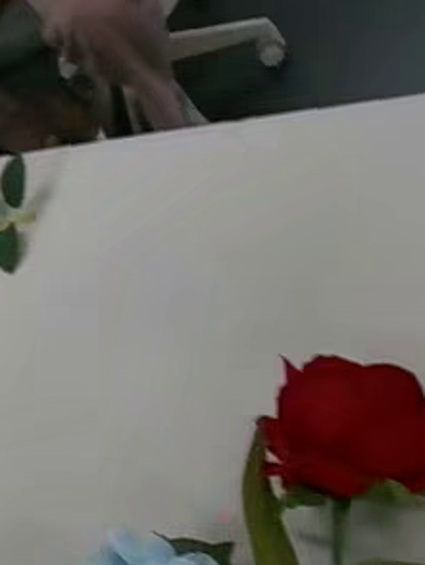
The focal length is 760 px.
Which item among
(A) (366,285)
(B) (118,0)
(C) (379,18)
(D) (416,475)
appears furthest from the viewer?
(C) (379,18)

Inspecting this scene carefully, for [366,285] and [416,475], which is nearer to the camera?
[416,475]

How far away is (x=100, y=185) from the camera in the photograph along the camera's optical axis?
1.948 feet

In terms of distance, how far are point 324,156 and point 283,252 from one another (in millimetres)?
70

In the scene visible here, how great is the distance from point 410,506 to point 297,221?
0.636ft

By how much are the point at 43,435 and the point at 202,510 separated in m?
0.14

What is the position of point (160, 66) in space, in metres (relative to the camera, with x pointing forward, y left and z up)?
(1.392, 0.094, 0.377)

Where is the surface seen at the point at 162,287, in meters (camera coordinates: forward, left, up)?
(0.507, 0.034, -0.004)

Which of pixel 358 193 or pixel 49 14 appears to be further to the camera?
pixel 49 14

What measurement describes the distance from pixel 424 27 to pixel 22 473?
1.37m

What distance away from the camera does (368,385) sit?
32.8cm

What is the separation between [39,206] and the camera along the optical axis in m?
0.62

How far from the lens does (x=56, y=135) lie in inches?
65.64

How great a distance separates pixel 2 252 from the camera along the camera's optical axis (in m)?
0.61

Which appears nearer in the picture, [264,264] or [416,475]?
[416,475]

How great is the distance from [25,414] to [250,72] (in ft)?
4.57

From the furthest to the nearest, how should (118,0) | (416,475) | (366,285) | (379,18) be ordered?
(379,18) → (118,0) → (366,285) → (416,475)

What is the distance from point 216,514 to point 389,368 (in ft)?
0.43

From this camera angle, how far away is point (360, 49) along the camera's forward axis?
1640 mm

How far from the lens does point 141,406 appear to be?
0.46m

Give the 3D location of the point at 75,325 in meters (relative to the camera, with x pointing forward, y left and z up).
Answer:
(0.528, 0.096, -0.031)

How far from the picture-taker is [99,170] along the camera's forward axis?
605mm

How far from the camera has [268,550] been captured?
0.31 metres
